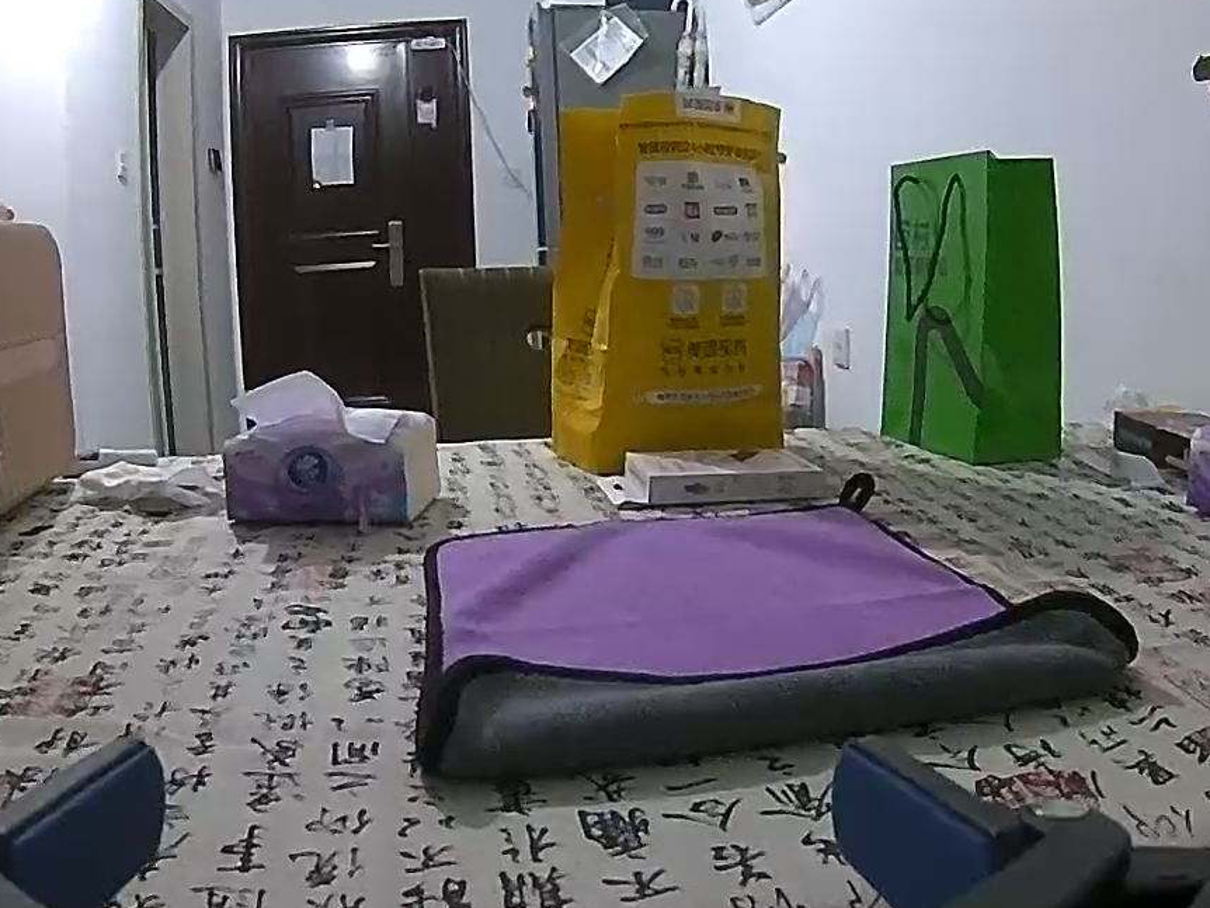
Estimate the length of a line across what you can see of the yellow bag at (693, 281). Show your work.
Real size ≈ 18.9 cm
Edge pixels: (554, 283), (776, 280)
Size in pixels = √((776 - 554)² + (283 - 280)²) = 222 px
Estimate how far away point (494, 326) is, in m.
1.53
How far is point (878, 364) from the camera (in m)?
2.07
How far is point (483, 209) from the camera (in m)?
4.86
